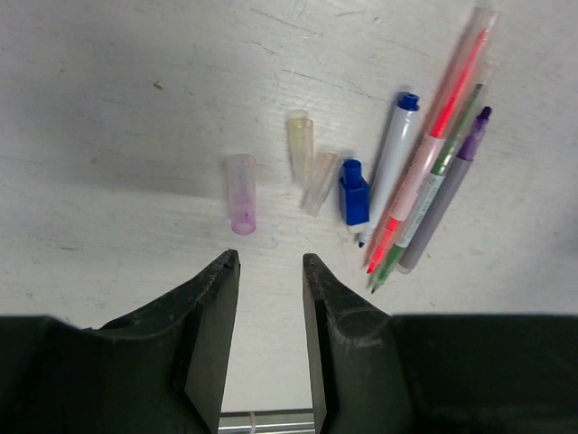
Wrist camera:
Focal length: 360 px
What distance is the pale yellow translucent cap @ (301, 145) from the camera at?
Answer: roughly 0.161 metres
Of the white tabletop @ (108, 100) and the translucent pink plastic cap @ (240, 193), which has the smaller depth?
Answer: the white tabletop
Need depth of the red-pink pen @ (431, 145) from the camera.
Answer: roughly 0.167 metres
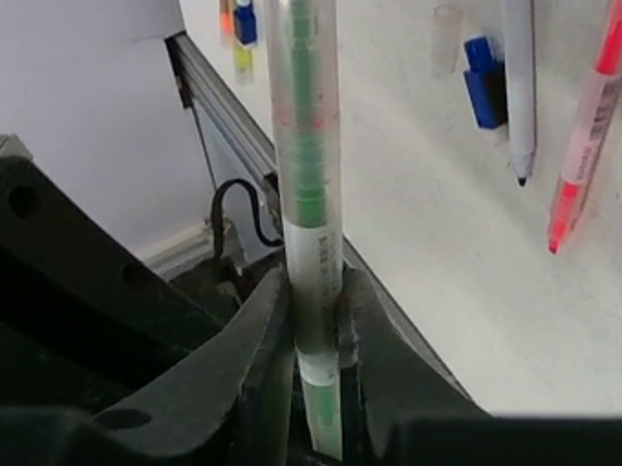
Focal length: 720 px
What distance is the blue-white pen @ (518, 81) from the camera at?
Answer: roughly 0.245 metres
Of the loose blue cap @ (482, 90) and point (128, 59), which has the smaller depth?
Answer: the loose blue cap @ (482, 90)
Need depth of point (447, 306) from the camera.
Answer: roughly 0.414 metres
